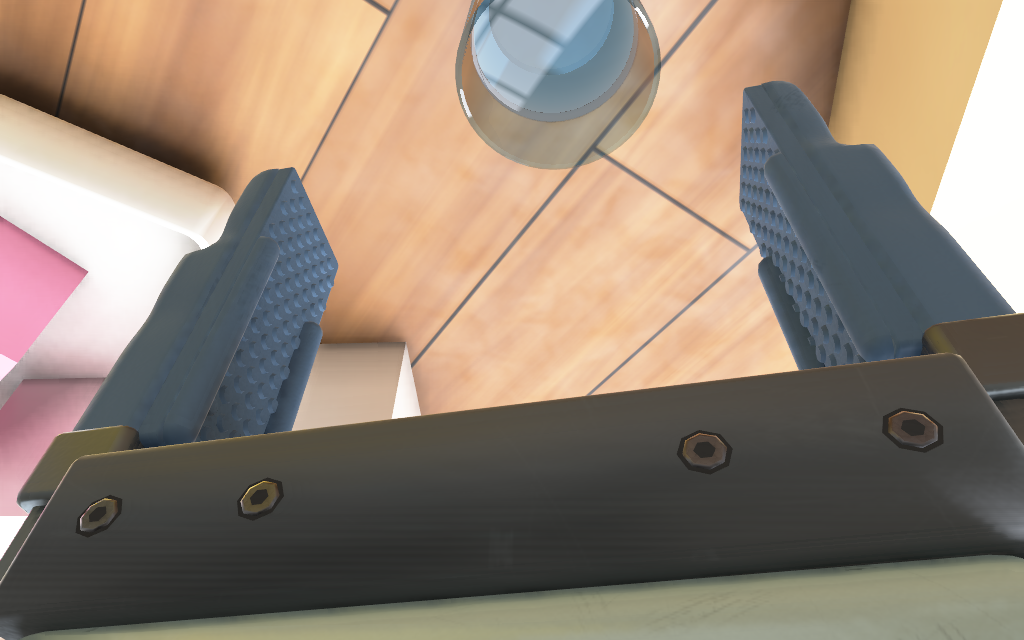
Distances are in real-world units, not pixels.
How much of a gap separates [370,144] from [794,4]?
217 millimetres

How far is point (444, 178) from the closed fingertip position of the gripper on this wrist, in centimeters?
23.0

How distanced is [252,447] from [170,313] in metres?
0.052

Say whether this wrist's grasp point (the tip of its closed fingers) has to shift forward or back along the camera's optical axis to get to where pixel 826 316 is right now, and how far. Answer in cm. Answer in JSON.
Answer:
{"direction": "back", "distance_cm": 4.9}

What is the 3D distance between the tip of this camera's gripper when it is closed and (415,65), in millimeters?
209

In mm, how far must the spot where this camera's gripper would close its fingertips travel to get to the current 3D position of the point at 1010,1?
150

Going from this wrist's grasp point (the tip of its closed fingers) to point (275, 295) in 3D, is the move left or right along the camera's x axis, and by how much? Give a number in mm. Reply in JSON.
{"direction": "left", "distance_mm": 48}

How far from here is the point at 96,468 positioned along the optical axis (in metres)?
0.075

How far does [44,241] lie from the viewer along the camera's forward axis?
0.370m

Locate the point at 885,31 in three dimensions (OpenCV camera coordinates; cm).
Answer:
(14.9, -11.5, 26.9)

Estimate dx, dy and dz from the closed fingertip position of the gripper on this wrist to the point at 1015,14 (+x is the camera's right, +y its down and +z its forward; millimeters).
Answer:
(138, -54, 36)

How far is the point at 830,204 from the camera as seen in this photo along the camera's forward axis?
101 millimetres

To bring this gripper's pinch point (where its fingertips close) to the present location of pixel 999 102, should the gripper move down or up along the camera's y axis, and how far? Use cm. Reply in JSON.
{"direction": "up", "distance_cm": 3.6}

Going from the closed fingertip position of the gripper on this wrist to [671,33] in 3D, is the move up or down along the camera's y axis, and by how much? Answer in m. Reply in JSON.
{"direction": "up", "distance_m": 0.105}

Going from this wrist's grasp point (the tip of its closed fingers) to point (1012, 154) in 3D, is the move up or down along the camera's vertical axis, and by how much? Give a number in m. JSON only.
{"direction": "up", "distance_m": 0.023}

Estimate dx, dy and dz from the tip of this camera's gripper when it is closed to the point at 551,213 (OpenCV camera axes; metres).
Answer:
(0.021, -0.031, 0.236)

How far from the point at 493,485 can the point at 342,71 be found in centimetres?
31.4

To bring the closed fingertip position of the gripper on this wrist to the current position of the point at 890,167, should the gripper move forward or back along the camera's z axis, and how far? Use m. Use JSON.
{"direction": "back", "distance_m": 0.046}

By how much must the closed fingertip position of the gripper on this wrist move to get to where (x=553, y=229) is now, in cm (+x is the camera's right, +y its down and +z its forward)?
(2.2, -2.3, 24.3)

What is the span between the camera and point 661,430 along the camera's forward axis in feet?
0.210
